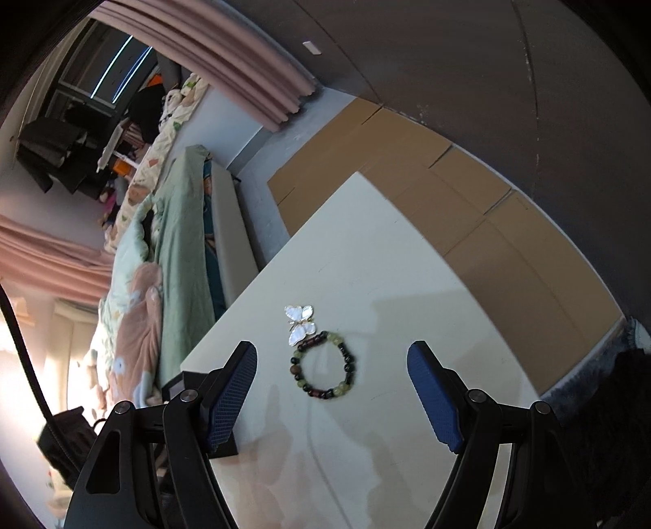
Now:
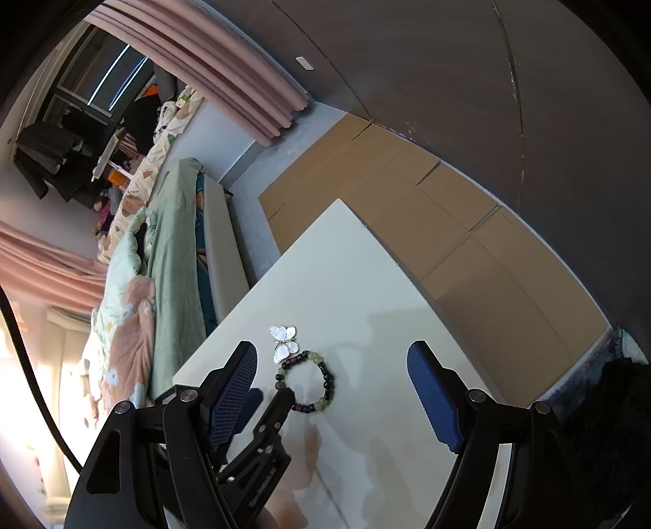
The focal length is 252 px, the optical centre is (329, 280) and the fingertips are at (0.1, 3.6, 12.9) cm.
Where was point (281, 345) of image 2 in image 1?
[297, 326]
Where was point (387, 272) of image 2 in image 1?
[411, 246]
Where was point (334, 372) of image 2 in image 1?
[355, 354]
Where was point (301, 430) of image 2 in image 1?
[315, 418]
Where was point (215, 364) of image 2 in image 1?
[218, 359]
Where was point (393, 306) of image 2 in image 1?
[416, 283]
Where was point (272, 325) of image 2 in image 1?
[287, 305]
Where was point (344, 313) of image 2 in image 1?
[365, 290]
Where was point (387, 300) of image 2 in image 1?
[410, 276]
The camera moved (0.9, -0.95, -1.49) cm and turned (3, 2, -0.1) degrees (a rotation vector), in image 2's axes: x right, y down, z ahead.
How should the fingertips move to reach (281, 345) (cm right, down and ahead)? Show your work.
In image 1: (297, 326)
Lens distortion: small
Corrected for the turn = (297, 326) rotated by (-3, -2, 0.1) degrees = (288, 340)
Shift in x = 288 - 281 = 7 px, too small to triangulate
Estimated depth ≈ 25.2 cm
Right of the camera ≈ -4.9 cm
Down from the camera ≈ 6.8 cm
Offset = (right, down, depth) - fingertips = (-4.9, 6.8, 25.2) - (0.1, 3.6, 12.9) = (-5.0, 3.2, 12.3) cm
Between the fingers? no
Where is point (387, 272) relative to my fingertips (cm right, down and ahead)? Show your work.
In image 1: (411, 246)
Lens distortion: too large to triangulate
Estimated depth ≈ 20.7 cm
Right of the camera = (x - centre x) × depth / focal length = (387 - 329) × 20.7 / 252 = 4.8 cm
Down from the camera = (y - centre y) × depth / focal length = (272 - 280) × 20.7 / 252 = -0.7 cm
Offset = (right, down, depth) - fingertips = (4.8, -0.7, 20.7) - (0.1, 3.6, 12.9) = (4.7, -4.3, 7.8) cm
Between the fingers? no
